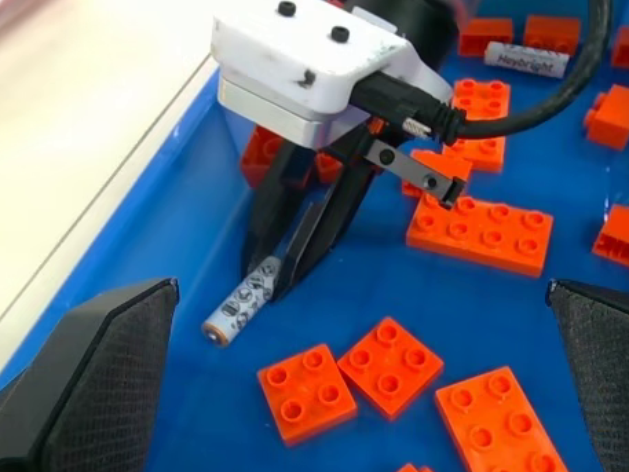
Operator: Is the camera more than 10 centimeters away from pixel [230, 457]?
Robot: Yes.
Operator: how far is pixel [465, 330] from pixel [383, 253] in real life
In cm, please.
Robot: 5.2
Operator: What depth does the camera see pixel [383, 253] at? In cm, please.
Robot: 25.0
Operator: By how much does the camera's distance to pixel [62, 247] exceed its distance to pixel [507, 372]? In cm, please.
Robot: 7.9
